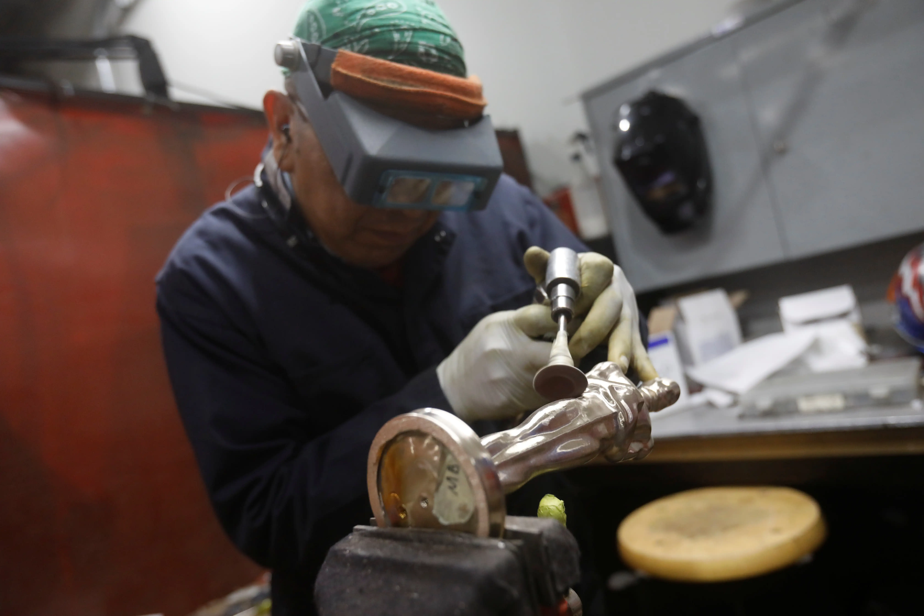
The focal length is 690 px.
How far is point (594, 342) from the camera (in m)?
0.598
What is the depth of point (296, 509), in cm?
68.4
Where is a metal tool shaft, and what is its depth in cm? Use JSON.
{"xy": [562, 312], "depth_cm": 56.7}
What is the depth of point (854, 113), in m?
1.550
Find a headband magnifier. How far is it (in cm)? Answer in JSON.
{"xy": [392, 144], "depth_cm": 62.5}
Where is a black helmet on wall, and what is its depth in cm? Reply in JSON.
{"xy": [664, 161], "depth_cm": 149.4}
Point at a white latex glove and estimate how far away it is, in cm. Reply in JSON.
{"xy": [602, 311], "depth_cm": 60.3}
